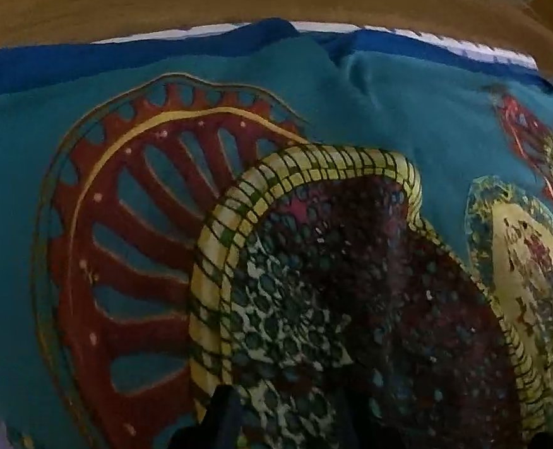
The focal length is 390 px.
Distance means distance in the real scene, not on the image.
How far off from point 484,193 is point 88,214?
0.887ft

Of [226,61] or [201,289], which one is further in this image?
[226,61]

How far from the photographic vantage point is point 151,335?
0.489 feet

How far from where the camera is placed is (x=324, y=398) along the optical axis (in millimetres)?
153

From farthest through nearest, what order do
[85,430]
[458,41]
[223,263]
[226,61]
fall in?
1. [458,41]
2. [226,61]
3. [223,263]
4. [85,430]

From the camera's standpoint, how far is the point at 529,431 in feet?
0.568

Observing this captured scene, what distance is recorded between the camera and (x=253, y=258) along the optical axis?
0.178 m

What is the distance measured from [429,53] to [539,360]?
32.2cm

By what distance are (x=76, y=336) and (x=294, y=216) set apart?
0.386 ft

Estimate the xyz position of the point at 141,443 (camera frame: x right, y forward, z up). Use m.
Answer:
(-0.054, 0.125, -0.081)

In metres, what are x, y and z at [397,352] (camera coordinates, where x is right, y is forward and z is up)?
(0.060, 0.177, -0.062)

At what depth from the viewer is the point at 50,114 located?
0.620 feet

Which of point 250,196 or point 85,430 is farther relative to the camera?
point 250,196

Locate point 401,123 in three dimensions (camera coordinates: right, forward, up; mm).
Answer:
(91, 275, 78)

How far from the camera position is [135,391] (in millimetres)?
135

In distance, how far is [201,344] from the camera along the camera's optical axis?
0.152 m

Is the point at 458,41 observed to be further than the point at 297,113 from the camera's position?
Yes

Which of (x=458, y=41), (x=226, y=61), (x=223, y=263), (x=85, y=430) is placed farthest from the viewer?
(x=458, y=41)

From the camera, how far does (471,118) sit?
1.070 ft

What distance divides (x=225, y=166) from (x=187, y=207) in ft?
0.104

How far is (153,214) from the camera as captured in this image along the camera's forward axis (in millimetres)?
176

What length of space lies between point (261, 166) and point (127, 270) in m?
0.089

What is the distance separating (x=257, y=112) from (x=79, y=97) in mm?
107
